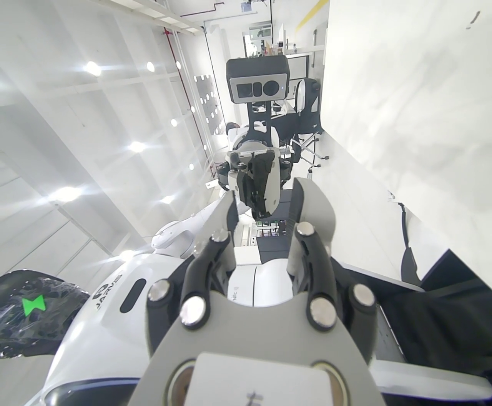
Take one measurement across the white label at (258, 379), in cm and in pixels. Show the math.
Actual span ≈ 3.7 cm
Endpoints: (191, 379), (328, 379)
Apparent span = 328 - 191 = 137 px
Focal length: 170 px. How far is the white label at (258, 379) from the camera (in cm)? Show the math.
Depth = focal length × actual span / apparent span = 170 × 3.7 / 137 = 4.6 cm
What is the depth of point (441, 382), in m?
0.34
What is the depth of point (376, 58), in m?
0.30
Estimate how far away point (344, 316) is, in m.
0.06
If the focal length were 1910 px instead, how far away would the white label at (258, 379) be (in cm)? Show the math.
Depth = focal length × actual span / apparent span = 1910 × 3.7 / 137 = 51.6 cm
